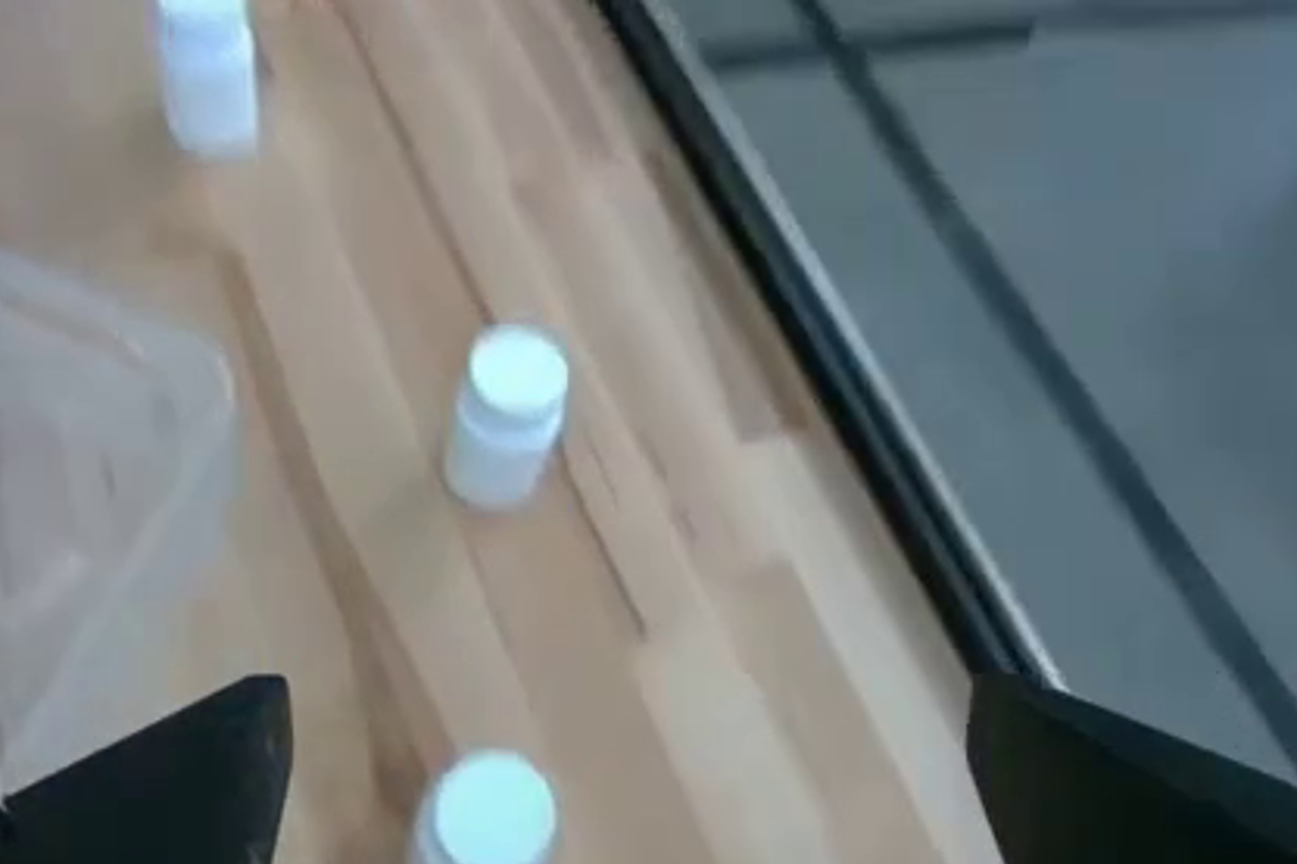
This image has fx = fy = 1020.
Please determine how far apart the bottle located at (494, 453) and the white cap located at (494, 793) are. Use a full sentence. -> The actual distance between the bottle located at (494, 453) and the white cap located at (494, 793) is close to 0.134m.
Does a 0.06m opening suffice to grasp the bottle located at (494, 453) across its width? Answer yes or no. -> yes
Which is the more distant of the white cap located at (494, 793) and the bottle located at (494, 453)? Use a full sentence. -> Of the white cap located at (494, 793) and the bottle located at (494, 453), the camera is farther from the bottle.
